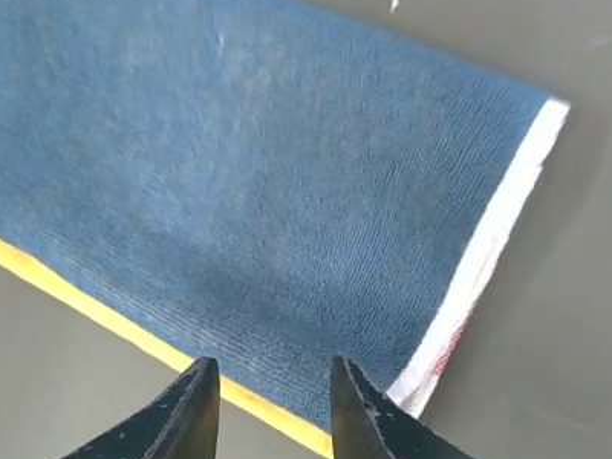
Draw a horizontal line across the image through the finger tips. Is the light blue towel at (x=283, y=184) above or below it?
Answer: In the image, the light blue towel at (x=283, y=184) is above the finger tips.
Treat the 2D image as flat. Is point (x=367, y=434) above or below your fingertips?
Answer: Point (x=367, y=434) appears below the fingertips in the 2D image.
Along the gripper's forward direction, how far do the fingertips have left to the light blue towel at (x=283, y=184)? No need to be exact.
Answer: 8 centimetres along the approach axis.
